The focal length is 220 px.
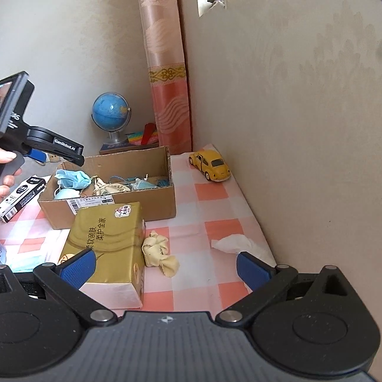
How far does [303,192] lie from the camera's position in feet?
0.702

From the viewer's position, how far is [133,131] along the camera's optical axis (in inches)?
50.20

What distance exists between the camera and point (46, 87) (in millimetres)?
1004

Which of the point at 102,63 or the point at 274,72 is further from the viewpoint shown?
the point at 102,63

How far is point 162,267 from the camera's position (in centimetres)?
27.2

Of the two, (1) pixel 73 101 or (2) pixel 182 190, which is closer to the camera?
(2) pixel 182 190

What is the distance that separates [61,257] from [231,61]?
0.408m

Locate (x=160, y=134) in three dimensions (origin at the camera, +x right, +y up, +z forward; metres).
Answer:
(-0.128, 0.242, 0.913)

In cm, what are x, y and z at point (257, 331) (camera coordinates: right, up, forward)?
(1.9, -3.8, 4.9)

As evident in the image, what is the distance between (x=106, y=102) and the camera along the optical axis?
0.986 metres

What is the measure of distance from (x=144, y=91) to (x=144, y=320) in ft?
4.239

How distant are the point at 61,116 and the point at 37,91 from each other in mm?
247

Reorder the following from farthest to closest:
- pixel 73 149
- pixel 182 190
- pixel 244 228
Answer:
pixel 182 190 → pixel 244 228 → pixel 73 149

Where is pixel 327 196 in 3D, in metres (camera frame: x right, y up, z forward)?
(0.126, -0.003, 0.174)

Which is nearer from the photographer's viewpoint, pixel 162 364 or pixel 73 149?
pixel 162 364

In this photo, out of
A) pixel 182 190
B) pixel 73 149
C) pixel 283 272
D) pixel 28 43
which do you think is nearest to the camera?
pixel 283 272

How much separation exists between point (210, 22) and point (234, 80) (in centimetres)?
19.1

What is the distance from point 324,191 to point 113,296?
9.26 inches

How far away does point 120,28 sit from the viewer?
3.017 feet

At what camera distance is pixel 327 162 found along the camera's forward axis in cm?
16.9

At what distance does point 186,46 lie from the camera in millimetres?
723

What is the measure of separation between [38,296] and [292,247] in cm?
25.7

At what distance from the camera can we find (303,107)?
18.9 centimetres
